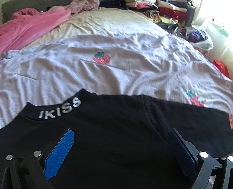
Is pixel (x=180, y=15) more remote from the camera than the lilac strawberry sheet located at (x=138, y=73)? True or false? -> true
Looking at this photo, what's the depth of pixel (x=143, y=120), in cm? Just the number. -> 19.8
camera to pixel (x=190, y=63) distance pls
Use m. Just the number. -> 0.331
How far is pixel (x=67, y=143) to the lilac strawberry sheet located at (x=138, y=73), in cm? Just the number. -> 25.1
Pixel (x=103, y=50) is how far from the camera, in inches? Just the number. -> 14.1
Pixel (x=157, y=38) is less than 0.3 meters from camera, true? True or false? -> false
